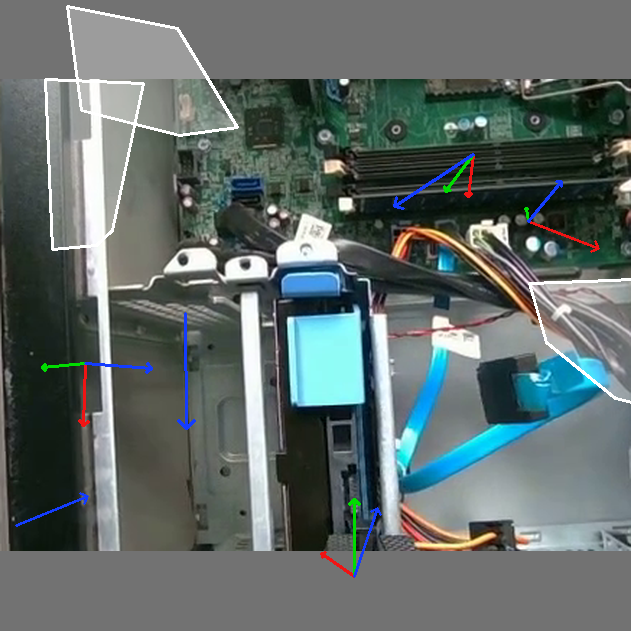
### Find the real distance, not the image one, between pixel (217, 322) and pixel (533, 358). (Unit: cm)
15.3 cm or so.

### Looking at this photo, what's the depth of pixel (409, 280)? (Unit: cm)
Around 24.6 cm.

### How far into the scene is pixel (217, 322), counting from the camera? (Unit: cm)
Maybe 28.6 cm.

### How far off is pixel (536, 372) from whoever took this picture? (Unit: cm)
That's 19.7 cm.

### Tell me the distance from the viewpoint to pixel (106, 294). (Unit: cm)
Depth: 16.1 cm.

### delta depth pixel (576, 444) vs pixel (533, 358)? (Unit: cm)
Looks like 11.1 cm.

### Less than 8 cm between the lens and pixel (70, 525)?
no

